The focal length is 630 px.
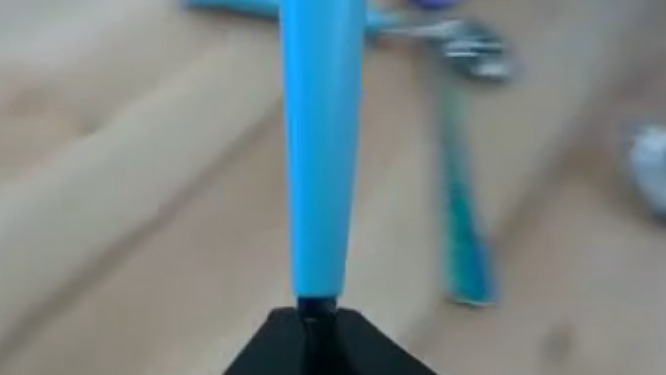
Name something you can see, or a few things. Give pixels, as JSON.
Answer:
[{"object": "pale blue handle", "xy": [315, 268]}]

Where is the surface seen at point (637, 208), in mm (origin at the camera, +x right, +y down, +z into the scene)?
(135, 10, 300)

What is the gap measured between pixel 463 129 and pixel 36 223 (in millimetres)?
180

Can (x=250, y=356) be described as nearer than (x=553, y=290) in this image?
Yes

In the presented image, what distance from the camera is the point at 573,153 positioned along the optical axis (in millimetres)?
301

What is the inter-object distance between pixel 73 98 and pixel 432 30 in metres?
0.161

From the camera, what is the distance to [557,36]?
13.02 inches

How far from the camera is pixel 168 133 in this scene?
0.236 m

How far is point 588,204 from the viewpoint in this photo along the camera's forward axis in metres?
0.292

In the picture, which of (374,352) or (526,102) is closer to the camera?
(374,352)

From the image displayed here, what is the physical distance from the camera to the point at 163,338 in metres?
0.204

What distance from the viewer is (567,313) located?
0.263 meters

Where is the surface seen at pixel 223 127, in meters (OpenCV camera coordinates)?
(-0.043, -0.023, 0.245)

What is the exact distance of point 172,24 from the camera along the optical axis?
257 mm

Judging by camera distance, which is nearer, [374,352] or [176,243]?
[374,352]

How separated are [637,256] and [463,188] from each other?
8.5cm

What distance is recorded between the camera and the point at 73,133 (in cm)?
22.3
